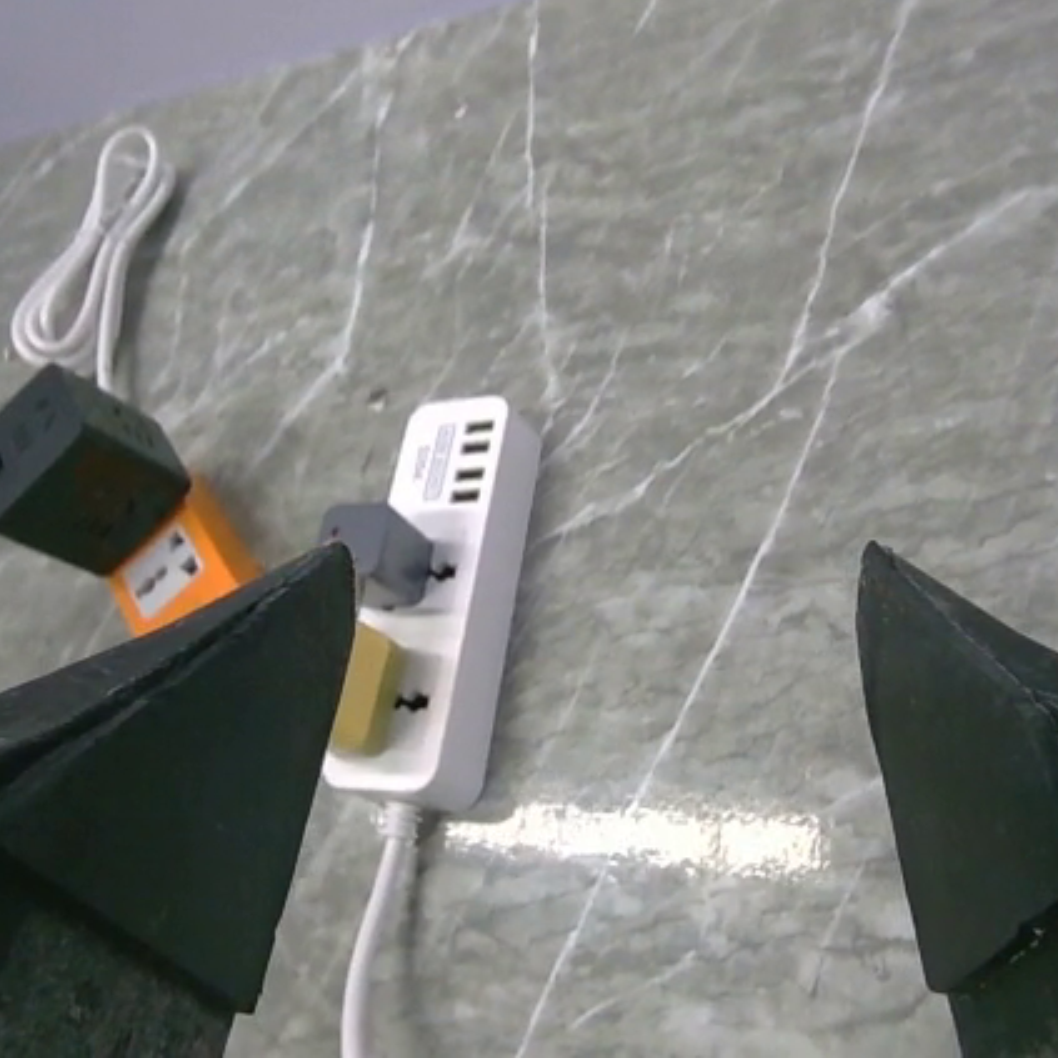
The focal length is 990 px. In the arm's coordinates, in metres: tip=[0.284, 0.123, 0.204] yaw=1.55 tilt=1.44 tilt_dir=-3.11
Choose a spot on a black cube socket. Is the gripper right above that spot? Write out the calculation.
Black cube socket: at (73, 476)
Where the gripper would land: (861, 822)
Error right in the image ≈ -0.286 m
Error up in the image ≈ 0.137 m
Image right, in the arm's axes = (cos(yaw), sin(yaw)) = (cos(1.55), sin(1.55)) = (0.021, 1.000)
Image up, in the arm's axes = (-sin(yaw), cos(yaw)) = (-1.000, 0.021)
Move = error right × image right + error up × image up = -0.286 × (0.021, 1.000) + 0.137 × (-1.000, 0.021) = (-0.143, -0.283) m
Target = tip + move = (0.284, 0.123) + (-0.143, -0.283) = (0.141, -0.160) m
Distance to move = √((-0.143)² + (-0.283)²) = 0.317 m
Lined up (within 0.02 m)? 0.317 ≥ 0.02, so no
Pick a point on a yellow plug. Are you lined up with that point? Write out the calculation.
Yellow plug: at (373, 676)
Where the gripper would land: (861, 822)
Error right in the image ≈ -0.150 m
Error up in the image ≈ 0.049 m
Image right, in the arm's axes = (cos(yaw), sin(yaw)) = (cos(1.55), sin(1.55)) = (0.021, 1.000)
Image up, in the arm's axes = (-sin(yaw), cos(yaw)) = (-1.000, 0.021)
Move = error right × image right + error up × image up = -0.150 × (0.021, 1.000) + 0.049 × (-1.000, 0.021) = (-0.052, -0.149) m
Target = tip + move = (0.284, 0.123) + (-0.052, -0.149) = (0.232, -0.026) m
Distance to move = √((-0.052)² + (-0.149)²) = 0.158 m
Lined up (within 0.02 m)? 0.158 ≥ 0.02, so no
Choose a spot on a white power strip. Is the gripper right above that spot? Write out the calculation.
White power strip: at (468, 456)
Where the gripper would land: (861, 822)
Error right in the image ≈ -0.133 m
Error up in the image ≈ 0.142 m
Image right, in the arm's axes = (cos(yaw), sin(yaw)) = (cos(1.55), sin(1.55)) = (0.021, 1.000)
Image up, in the arm's axes = (-sin(yaw), cos(yaw)) = (-1.000, 0.021)
Move = error right × image right + error up × image up = -0.133 × (0.021, 1.000) + 0.142 × (-1.000, 0.021) = (-0.145, -0.130) m
Target = tip + move = (0.284, 0.123) + (-0.145, -0.130) = (0.139, -0.007) m
Distance to move = √((-0.145)² + (-0.130)²) = 0.195 m
Lined up (within 0.02 m)? 0.195 ≥ 0.02, so no
